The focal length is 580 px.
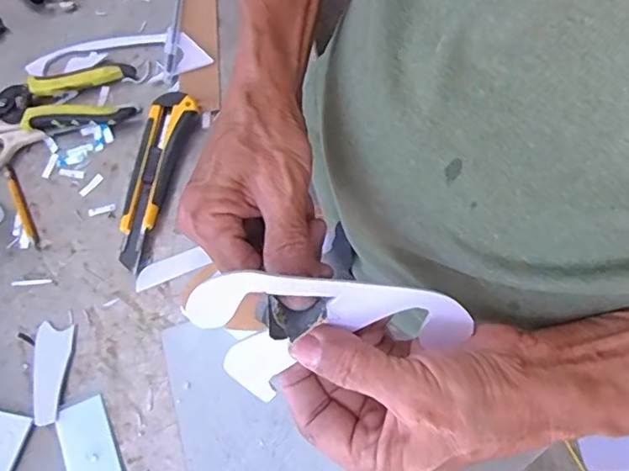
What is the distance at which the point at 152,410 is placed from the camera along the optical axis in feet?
1.523

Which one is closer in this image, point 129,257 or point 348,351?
point 348,351

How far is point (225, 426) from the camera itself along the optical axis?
0.454m

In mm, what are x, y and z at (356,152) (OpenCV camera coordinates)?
(22, -44, 305)

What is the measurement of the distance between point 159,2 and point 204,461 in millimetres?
439

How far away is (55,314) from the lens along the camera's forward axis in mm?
491

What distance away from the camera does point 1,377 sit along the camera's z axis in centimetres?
47.6

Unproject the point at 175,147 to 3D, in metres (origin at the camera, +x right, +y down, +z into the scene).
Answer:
(-0.126, -0.080, 0.521)

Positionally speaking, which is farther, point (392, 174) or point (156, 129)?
point (156, 129)

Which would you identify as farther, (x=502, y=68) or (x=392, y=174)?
(x=392, y=174)

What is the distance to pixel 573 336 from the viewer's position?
0.902 ft

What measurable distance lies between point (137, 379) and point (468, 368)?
31.4 centimetres

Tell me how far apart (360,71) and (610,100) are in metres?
0.125

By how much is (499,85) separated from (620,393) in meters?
0.144

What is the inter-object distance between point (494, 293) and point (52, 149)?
43.5 cm

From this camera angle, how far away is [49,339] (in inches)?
18.99

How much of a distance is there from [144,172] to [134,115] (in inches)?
2.68

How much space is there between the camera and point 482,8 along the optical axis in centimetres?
24.0

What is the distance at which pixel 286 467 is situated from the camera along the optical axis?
0.442 metres

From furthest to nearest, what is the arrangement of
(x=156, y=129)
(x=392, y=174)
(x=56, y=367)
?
(x=156, y=129), (x=56, y=367), (x=392, y=174)

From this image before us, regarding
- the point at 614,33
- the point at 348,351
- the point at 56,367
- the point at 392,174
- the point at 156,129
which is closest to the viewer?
the point at 614,33

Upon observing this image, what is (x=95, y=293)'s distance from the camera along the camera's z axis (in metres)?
0.496

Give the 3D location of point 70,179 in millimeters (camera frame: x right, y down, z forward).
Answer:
(-225, -52, 531)
